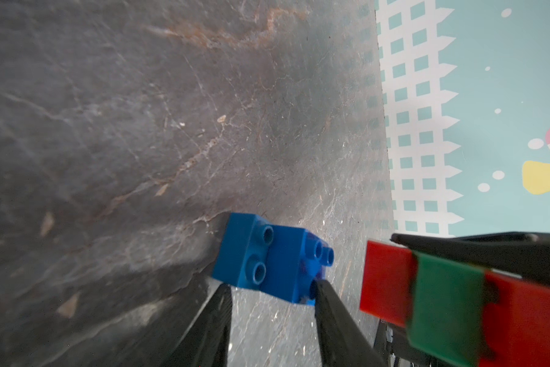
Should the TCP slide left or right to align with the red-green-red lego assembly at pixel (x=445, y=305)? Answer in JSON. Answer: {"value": "right"}
